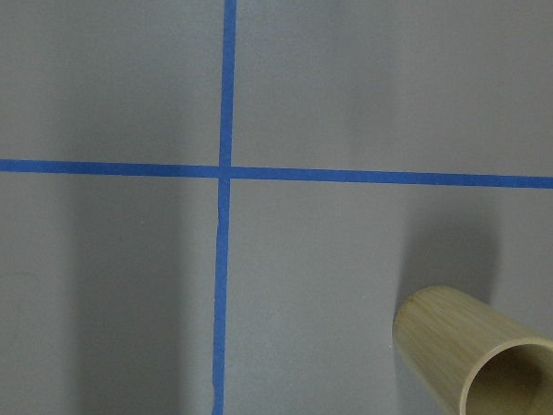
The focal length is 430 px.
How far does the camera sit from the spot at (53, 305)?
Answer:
Around 35.9 centimetres
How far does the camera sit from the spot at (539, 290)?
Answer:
Around 37.4 centimetres
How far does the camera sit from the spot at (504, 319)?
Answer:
Around 27.1 centimetres
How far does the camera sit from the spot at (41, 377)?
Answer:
Around 36.3 centimetres
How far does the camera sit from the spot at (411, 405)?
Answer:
Around 37.5 centimetres
